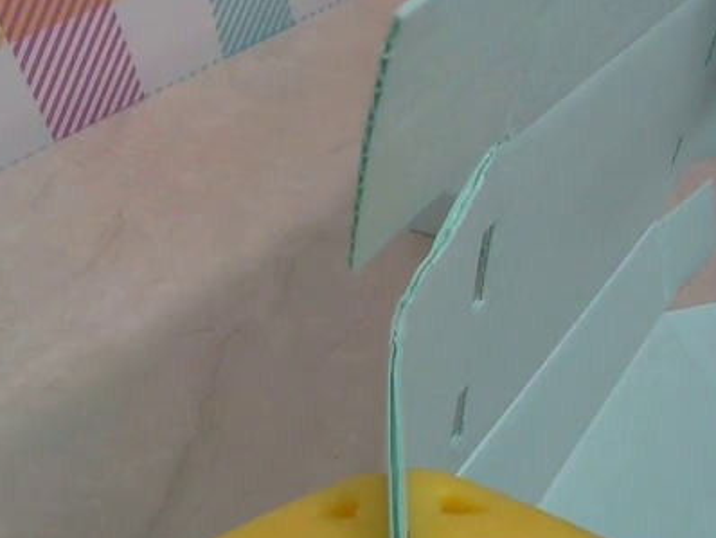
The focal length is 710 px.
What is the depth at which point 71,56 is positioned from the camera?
0.566 meters

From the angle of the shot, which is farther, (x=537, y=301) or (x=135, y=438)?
(x=135, y=438)

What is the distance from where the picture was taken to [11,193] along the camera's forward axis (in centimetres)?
52.8

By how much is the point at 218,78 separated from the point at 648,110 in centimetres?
51.2

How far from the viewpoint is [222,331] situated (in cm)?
41.6

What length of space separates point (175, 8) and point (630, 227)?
517 mm

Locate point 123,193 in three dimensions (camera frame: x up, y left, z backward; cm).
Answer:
(5.5, 16.9, -51.6)

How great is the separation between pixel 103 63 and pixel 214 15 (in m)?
0.114

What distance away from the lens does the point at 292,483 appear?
0.344 m

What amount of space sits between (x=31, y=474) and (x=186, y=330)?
108 millimetres

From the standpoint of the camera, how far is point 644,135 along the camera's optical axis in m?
0.175

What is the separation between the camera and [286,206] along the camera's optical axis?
0.491 meters

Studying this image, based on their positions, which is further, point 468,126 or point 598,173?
point 598,173

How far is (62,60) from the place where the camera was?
0.562m

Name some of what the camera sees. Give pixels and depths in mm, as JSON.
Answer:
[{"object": "paper box", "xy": [583, 153], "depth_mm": 143}, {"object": "beige table", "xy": [98, 351], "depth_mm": 414}]

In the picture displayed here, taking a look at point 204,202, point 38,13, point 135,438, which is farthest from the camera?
point 38,13

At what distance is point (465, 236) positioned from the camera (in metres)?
0.114

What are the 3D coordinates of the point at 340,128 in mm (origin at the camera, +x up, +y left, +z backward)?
(110, 13, -553)
